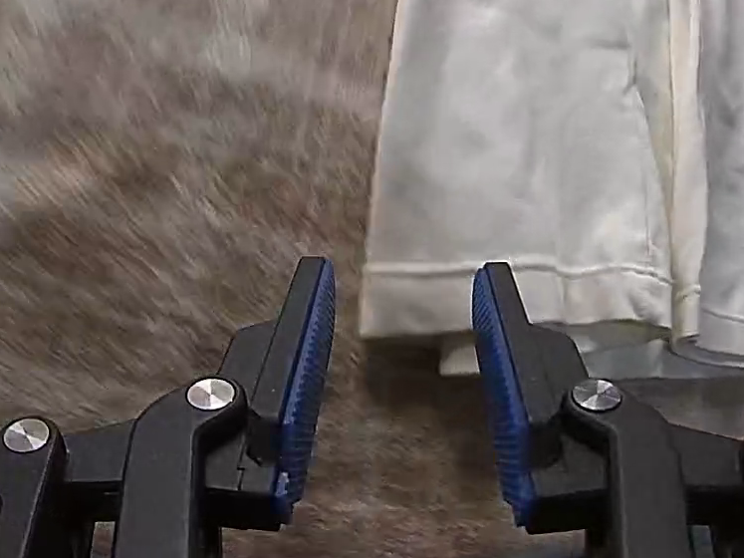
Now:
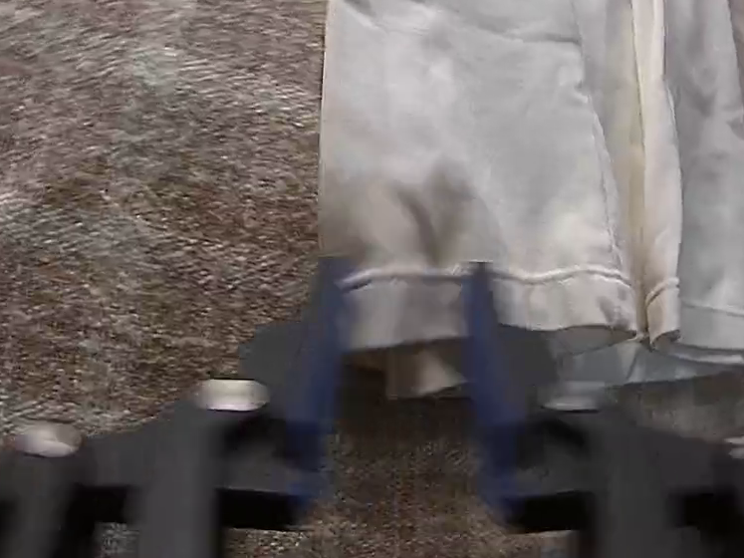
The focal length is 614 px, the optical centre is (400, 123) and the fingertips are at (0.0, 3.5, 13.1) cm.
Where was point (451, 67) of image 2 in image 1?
[507, 68]
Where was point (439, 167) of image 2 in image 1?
[492, 165]
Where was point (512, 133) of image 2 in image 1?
[561, 133]
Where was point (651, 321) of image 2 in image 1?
[678, 322]
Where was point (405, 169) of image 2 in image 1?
[459, 166]
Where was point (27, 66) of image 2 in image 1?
[100, 47]
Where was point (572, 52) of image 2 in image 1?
[620, 58]
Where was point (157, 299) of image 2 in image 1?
[222, 284]
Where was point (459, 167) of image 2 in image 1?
[511, 165]
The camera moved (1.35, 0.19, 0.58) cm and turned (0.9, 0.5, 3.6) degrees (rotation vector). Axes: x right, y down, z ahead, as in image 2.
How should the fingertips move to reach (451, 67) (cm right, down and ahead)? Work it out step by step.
Match in image 1: (507, 68)
Lens distortion: small
With the camera's turn undone = (507, 68) rotated by (-0.9, -0.5, -3.6) degrees = (498, 71)
Parallax in x = 498 - 451 = 47 px
Pixels from centre = 498 - 400 = 98 px
Depth = (focal length × move right - pixels from centre × move ahead) / parallax = (614 × 1.35 - 98 × 0.58) / 47 = (828.9 - 56.84) / 47 = 772.06 / 47 = 16.4 cm
Right of the camera = (x - centre x) × depth / focal length = (451 - 400) × 16.4 / 614 = 1.4 cm
Down from the camera = (y - centre y) × depth / focal length = (67 - 123) × 16.4 / 614 = -1.5 cm
From the fingertips = (right, down, depth) - fingertips = (1.4, -1.5, 16.4) - (0.0, 3.5, 13.1) = (1.4, -5.0, 3.3) cm
Between the fingers? no
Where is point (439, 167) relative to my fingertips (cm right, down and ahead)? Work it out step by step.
Match in image 1: (492, 165)
Lens distortion: small
With the camera's turn undone = (492, 165) rotated by (-0.9, -0.5, -3.6) degrees = (489, 169)
Parallax in x = 489 - 439 = 50 px
Pixels from centre = 489 - 400 = 89 px
Depth = (focal length × move right - pixels from centre × move ahead) / parallax = (614 × 1.35 - 89 × 0.58) / 50 = (828.9 - 51.62) / 50 = 777.28 / 50 = 15.5 cm
Right of the camera = (x - centre x) × depth / focal length = (439 - 400) × 15.5 / 614 = 1.0 cm
Down from the camera = (y - centre y) × depth / focal length = (167 - 123) × 15.5 / 614 = 1.1 cm
From the fingertips = (right, down, depth) - fingertips = (1.0, 1.1, 15.5) - (0.0, 3.5, 13.1) = (1.0, -2.4, 2.4) cm
Between the fingers? no
